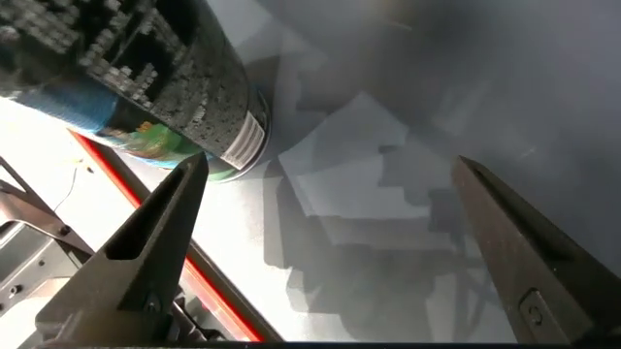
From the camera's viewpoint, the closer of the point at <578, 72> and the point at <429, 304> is the point at <429, 304>.
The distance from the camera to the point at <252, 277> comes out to 17.8 centimeters.
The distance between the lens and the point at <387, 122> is 19.0 centimeters.
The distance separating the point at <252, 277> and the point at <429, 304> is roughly 9.8 centimeters.
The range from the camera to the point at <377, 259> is 17.5 centimeters.
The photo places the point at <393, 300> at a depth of 17.1 centimeters.
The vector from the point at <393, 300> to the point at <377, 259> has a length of 2.3 centimeters.
